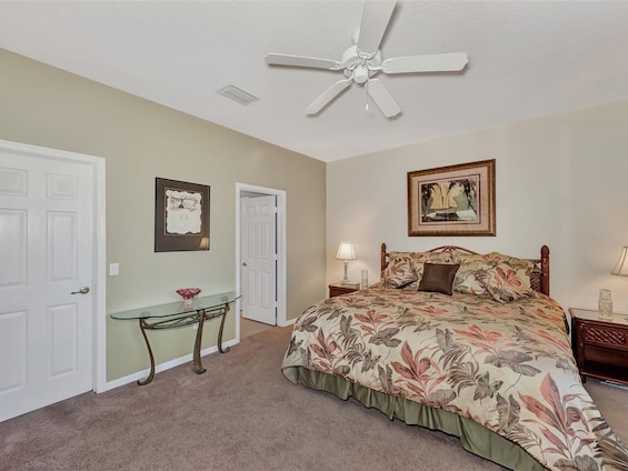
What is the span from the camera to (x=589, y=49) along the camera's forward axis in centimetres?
214

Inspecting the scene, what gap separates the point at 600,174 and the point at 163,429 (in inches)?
183

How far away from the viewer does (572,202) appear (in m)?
3.22

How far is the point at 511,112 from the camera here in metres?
3.28

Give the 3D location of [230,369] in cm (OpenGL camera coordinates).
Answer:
(-87, -140, -319)

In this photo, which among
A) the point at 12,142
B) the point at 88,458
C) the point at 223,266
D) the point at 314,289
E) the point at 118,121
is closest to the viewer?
the point at 88,458

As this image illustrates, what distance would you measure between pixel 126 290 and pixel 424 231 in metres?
3.67

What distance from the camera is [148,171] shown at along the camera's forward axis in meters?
3.13

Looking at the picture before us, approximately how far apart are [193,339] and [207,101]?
2600mm

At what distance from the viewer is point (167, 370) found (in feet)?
10.5

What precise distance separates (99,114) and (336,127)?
243 cm

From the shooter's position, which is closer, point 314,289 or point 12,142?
point 12,142

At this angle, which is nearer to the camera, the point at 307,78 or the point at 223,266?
the point at 307,78

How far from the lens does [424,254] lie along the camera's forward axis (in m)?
4.09

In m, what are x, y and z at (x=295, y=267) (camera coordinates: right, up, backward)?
(-0.29, -0.51, -4.82)

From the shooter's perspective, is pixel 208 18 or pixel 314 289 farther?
pixel 314 289

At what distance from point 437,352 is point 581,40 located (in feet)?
7.82

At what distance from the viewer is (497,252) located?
3.70 metres

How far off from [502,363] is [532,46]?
2.19m

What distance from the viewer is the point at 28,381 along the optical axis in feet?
8.12

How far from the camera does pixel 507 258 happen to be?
352cm

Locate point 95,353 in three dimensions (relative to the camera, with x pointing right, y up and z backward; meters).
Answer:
(-1.97, -1.07, -2.78)

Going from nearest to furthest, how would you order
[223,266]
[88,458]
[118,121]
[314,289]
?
[88,458] < [118,121] < [223,266] < [314,289]
